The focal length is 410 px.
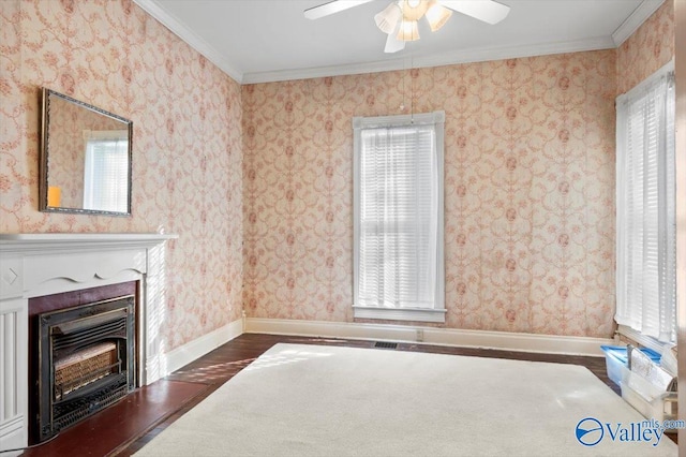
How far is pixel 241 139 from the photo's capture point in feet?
15.2

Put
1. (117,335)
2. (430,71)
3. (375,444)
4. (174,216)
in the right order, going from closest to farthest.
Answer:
(375,444)
(117,335)
(174,216)
(430,71)

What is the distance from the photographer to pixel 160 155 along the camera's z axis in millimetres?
3311

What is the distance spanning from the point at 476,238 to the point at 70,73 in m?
3.56

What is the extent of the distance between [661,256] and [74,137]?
4.09m

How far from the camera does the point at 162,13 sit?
328 centimetres

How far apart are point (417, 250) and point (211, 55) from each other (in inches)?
111

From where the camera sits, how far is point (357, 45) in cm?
388

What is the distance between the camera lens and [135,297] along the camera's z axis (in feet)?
9.97

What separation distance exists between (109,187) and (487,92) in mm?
3447

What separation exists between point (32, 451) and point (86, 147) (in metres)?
1.75

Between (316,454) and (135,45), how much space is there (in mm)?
3063

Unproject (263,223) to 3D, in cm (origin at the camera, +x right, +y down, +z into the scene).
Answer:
(-91, -5, 461)

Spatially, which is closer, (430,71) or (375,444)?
(375,444)

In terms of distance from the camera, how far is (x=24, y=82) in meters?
2.22

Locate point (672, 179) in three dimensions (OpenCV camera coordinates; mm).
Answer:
(2304, -341, 2838)

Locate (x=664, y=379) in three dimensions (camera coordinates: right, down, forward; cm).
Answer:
(191, 89, 241)

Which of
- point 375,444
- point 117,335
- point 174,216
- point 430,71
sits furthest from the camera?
point 430,71

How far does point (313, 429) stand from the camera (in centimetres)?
236

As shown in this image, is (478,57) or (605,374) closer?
(605,374)

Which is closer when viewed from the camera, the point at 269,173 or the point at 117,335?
the point at 117,335

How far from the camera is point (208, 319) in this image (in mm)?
3986

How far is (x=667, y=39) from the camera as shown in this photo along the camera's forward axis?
2920mm
